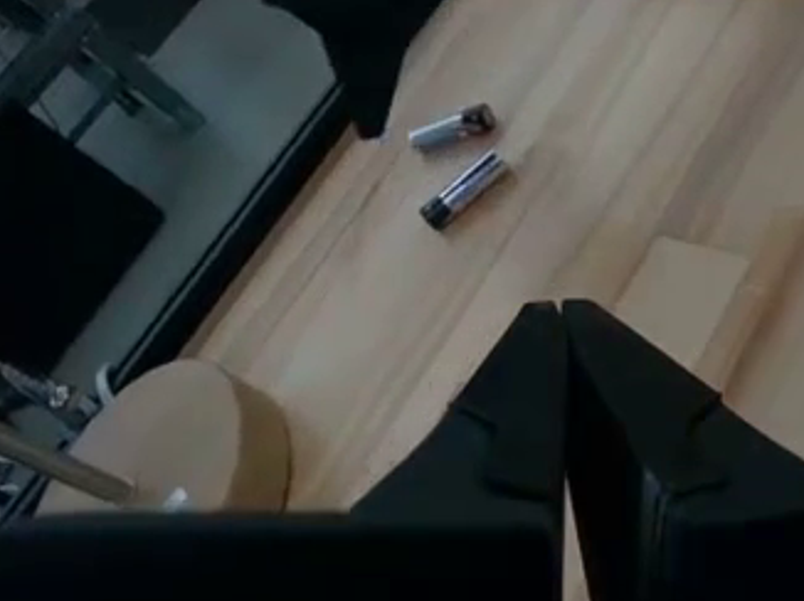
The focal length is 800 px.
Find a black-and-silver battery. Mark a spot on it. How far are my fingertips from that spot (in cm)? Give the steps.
Where the fingertips would meet: at (548, 341), depth ≈ 11.0 cm
Black-and-silver battery: at (445, 208), depth ≈ 39.7 cm
Forward = object depth − fingertip depth = 39.7 − 11.0 = 28.7 cm
Right of the fingertips ≈ -2.4 cm
Down from the fingertips ≈ -1.6 cm
Total distance = √(forward² + right² + down²) = √(28.7² + (-2.4)² + (-1.6)²) = 28.8 cm
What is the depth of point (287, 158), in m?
0.494
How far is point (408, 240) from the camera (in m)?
0.413
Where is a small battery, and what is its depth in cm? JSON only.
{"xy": [472, 121], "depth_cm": 42.8}
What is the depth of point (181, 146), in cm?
269.7
